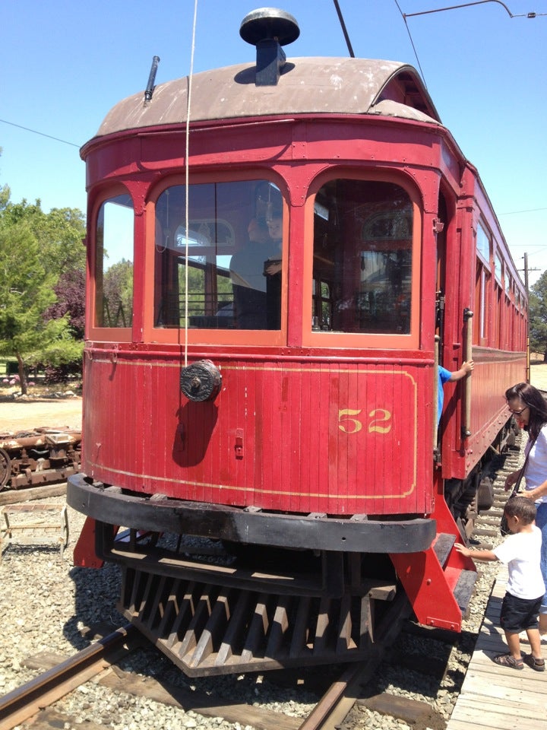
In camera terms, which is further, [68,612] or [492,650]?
[68,612]

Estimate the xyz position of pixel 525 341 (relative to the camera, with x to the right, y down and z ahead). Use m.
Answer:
(5.70, -0.52, 15.19)

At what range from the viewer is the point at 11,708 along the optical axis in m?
3.60

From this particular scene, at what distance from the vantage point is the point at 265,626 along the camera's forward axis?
3.99m

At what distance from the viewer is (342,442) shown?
3.61m

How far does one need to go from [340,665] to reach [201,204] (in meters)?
3.05

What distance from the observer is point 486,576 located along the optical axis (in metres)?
6.15

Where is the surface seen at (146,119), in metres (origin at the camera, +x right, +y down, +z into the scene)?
(-0.76, -1.47, 4.02)

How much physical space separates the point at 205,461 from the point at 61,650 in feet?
6.16

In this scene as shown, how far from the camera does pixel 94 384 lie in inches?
172

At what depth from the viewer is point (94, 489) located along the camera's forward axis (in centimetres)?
410

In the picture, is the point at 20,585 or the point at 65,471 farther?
the point at 65,471

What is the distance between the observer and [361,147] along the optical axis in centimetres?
363

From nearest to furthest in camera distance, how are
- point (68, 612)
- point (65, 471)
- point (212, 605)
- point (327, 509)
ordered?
point (327, 509) < point (212, 605) < point (68, 612) < point (65, 471)

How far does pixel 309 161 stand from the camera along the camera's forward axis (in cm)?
363

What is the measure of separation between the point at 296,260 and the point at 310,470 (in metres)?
1.14

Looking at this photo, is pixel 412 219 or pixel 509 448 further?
pixel 509 448

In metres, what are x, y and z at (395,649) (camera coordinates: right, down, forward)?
(0.84, 1.95, 4.62)

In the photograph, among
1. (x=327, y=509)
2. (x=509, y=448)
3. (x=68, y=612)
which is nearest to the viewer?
(x=327, y=509)

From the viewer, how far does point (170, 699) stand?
155 inches

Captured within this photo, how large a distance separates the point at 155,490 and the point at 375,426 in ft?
4.47

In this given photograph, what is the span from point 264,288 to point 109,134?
1.44m

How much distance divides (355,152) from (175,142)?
106 cm
